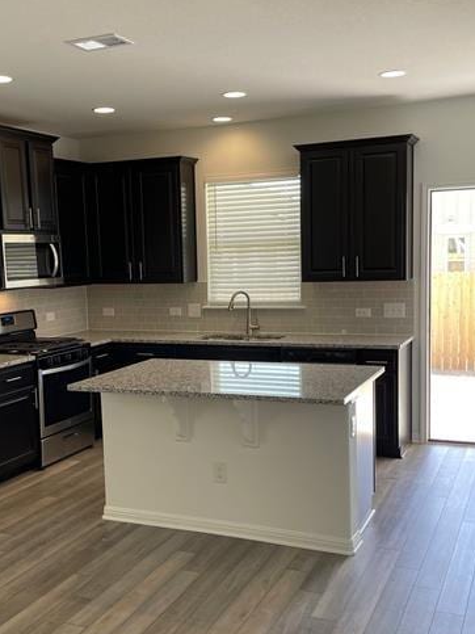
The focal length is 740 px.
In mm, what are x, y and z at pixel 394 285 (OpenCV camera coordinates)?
(1271, -252, 6152)

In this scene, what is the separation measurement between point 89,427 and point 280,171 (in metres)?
2.72

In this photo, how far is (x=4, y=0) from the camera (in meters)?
3.15

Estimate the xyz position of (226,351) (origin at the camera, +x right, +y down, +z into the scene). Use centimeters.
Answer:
(-10, 28, 612)

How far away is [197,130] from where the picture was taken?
672 centimetres

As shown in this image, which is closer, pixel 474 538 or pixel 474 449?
pixel 474 538

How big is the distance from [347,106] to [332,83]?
95cm

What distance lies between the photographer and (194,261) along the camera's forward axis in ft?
22.3

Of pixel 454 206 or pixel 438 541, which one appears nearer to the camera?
pixel 438 541

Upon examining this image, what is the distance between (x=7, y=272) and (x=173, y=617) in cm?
327

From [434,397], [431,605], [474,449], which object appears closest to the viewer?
[431,605]

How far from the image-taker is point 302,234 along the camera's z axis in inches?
241

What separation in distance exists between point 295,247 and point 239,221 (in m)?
0.58

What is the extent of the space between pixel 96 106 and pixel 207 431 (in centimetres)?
275

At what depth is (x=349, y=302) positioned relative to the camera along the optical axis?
633cm

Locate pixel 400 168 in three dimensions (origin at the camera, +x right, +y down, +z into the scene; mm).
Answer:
(1236, -1123, 5790)

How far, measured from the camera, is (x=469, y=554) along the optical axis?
154 inches

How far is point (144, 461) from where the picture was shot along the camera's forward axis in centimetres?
440

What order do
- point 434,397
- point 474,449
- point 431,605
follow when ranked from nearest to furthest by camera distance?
point 431,605, point 474,449, point 434,397

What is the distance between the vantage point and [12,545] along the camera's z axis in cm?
407

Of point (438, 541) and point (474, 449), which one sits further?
point (474, 449)

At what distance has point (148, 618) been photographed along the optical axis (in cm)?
323

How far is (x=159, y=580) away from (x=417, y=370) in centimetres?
327
